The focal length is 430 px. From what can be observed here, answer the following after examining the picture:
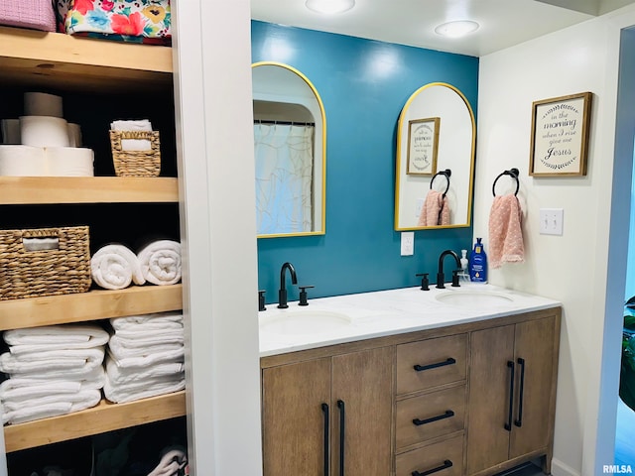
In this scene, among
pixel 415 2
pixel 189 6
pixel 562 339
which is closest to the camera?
pixel 189 6

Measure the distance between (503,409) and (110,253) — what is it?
1.80 m

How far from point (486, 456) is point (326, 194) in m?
1.42

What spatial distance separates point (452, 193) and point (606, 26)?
39.9 inches

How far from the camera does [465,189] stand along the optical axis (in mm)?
2502

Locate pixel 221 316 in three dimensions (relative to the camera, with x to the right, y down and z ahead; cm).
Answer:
(-25, 21, 114)

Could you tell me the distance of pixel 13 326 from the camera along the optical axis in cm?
104

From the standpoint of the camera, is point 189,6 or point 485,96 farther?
point 485,96

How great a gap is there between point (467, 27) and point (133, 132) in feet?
5.39

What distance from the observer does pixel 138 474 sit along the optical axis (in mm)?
1375

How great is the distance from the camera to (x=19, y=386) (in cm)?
108

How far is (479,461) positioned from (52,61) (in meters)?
2.19

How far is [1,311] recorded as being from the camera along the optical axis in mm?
1026

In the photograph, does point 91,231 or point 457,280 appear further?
point 457,280

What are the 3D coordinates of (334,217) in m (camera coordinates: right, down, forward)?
(0.09, -0.10, 2.16)

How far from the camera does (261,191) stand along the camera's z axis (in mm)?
1970

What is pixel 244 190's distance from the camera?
1.12 metres

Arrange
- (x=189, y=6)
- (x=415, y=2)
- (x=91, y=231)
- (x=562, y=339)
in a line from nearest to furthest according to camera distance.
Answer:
(x=189, y=6)
(x=91, y=231)
(x=415, y=2)
(x=562, y=339)

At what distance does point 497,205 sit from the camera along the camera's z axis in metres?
2.29

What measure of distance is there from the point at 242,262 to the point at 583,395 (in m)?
1.83

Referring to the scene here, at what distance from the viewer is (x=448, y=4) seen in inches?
70.9

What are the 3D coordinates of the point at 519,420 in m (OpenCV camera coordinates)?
(0.95, 0.86, 2.03)

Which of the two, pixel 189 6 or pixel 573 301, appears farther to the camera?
pixel 573 301
